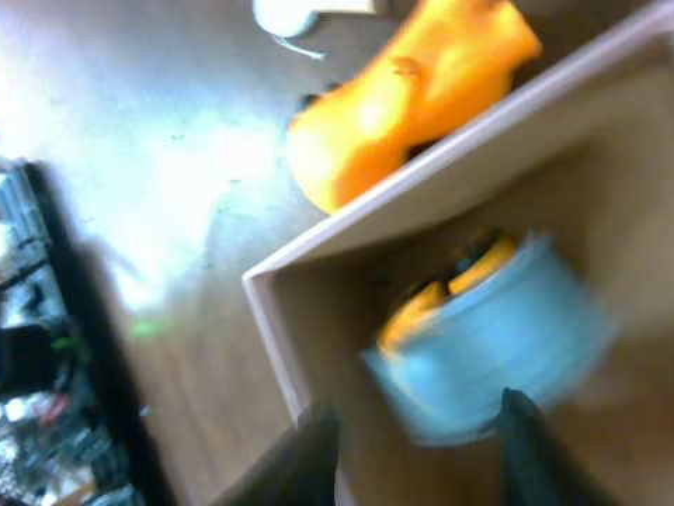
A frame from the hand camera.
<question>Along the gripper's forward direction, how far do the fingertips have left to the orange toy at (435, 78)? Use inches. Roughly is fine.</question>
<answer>Around 6 inches to go.</answer>
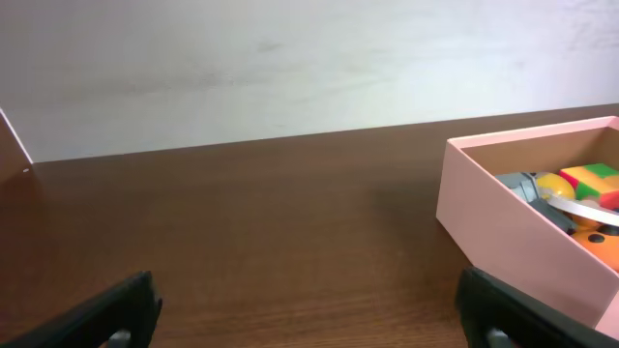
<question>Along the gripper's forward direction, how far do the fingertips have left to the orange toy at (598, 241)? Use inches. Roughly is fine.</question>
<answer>Around 5 inches to go.</answer>
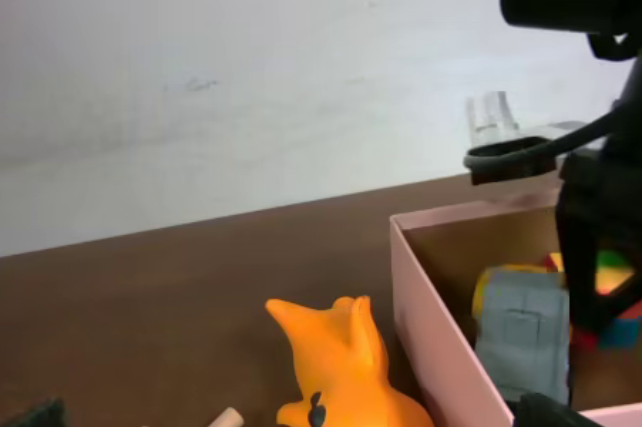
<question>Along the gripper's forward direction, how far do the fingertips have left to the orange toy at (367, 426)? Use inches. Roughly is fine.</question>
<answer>Around 4 inches to go.</answer>
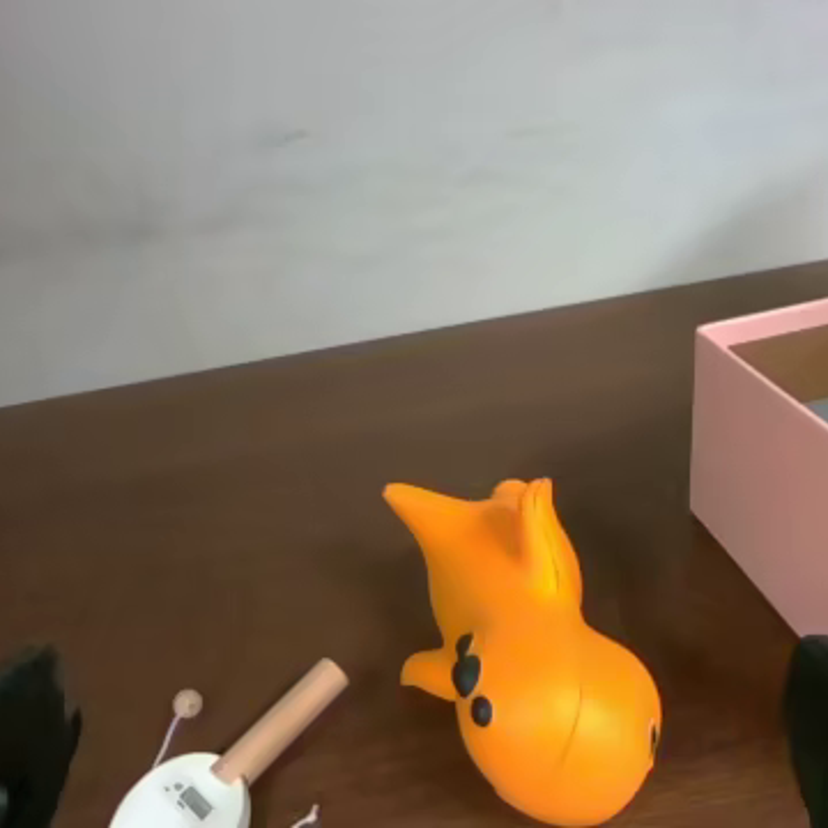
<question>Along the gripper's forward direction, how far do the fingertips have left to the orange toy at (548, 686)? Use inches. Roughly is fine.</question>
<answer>Around 4 inches to go.</answer>
